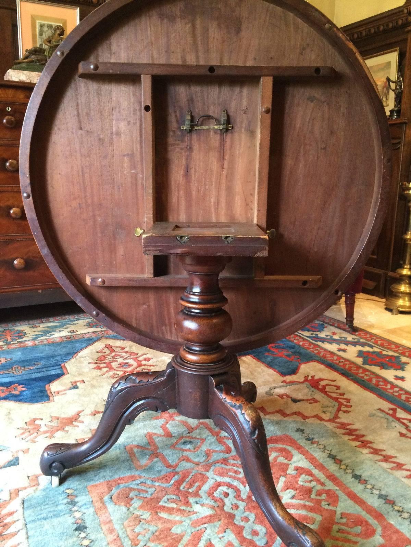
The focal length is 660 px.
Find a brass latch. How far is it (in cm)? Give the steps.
Pixel: (216, 125)
Endpoints: (181, 125), (230, 123)
Size in the image = sqrt((230 - 181)^2 + (125 - 123)^2) = 49 px
True size ≈ 13.4 cm
Distance = focal length * true size / size in the image = 660 * 13.4 / 49 = 180.5 cm
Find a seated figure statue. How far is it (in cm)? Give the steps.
Pixel: (41, 51)
Endpoints: (15, 64), (64, 31)
Size in the image = sqrt((64 - 15)^2 + (64 - 31)^2) = 59 px
True size ≈ 29.3 cm
Distance = focal length * true size / size in the image = 660 * 29.3 / 59 = 327.8 cm
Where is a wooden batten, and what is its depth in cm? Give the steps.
Pixel: (223, 281)
Endpoints: (85, 278), (320, 281)
Size in the image = sqrt((320 - 85)^2 + (281 - 278)^2) = 235 px
True size ≈ 67.3 cm
Distance = focal length * true size / size in the image = 660 * 67.3 / 235 = 189.0 cm
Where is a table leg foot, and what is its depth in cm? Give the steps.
Pixel: (114, 418)
Endpoints: (44, 474), (175, 371)
Size in the image = sqrt((175 - 44)^2 + (474 - 371)^2) = 167 px
True size ≈ 47.3 cm
Distance = focal length * true size / size in the image = 660 * 47.3 / 167 = 186.9 cm
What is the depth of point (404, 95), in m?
3.892
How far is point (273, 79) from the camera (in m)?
1.769
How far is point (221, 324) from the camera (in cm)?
179.1
